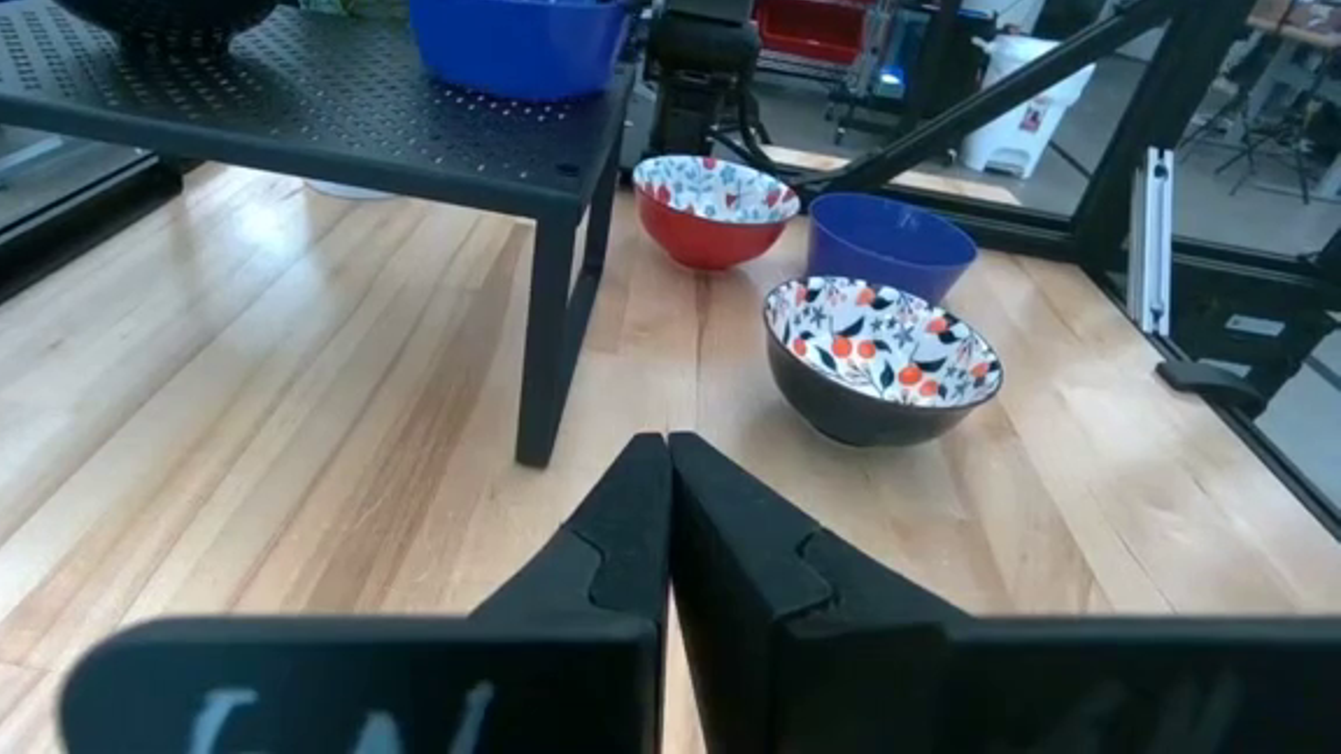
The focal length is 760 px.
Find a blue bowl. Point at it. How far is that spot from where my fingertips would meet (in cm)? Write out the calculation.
Where the fingertips would meet: pixel (671, 474), depth ~ 11.0 cm
Blue bowl: pixel (520, 36), depth ~ 33.9 cm
Forward = object depth - fingertip depth = 33.9 - 11.0 = 22.9 cm
Right of the fingertips ~ -4.7 cm
Down from the fingertips ~ -15.7 cm
Total distance = sqrt(forward**2 + right**2 + down**2) = sqrt(22.9**2 + (-4.7)**2 + (-15.7)**2) = 28.2 cm
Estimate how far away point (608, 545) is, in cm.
7.1
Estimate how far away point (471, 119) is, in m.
0.33
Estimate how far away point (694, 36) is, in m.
0.58
